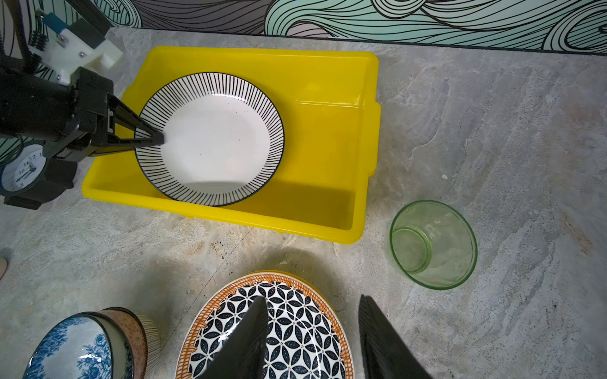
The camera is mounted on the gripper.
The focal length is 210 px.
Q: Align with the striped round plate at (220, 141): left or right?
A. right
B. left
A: B
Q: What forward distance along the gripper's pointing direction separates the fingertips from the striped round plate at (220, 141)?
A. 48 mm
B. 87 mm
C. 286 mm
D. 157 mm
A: C
